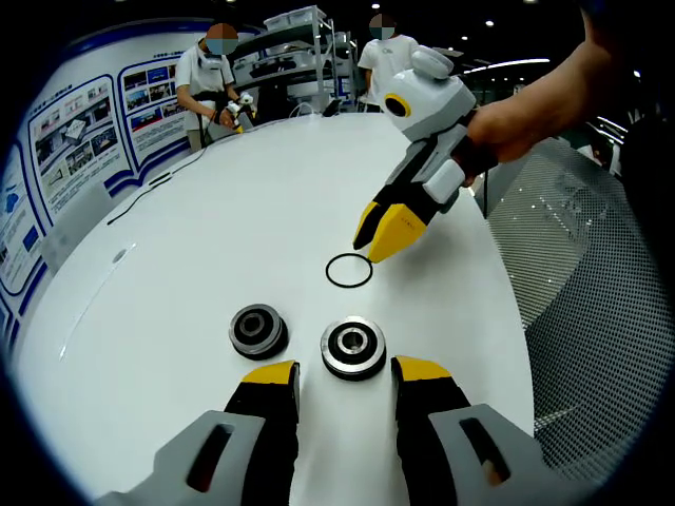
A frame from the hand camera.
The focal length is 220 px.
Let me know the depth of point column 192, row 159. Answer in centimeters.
75.6 cm
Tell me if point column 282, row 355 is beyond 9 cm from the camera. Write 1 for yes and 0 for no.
1
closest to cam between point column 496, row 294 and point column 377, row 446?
point column 377, row 446
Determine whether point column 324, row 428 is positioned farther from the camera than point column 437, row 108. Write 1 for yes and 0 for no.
0
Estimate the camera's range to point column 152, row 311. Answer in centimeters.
17.8 cm
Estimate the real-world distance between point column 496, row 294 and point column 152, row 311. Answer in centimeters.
35.7 cm
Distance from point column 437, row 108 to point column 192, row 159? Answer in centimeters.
101.4 cm
